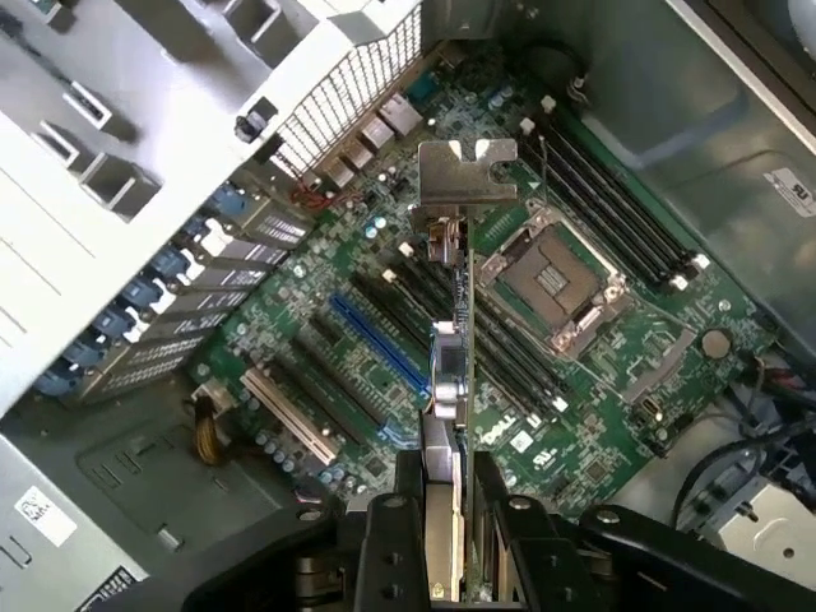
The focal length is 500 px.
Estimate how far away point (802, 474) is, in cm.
32.3
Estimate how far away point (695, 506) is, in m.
0.364
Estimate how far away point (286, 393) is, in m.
0.358
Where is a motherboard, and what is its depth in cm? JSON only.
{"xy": [610, 332], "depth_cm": 34.9}
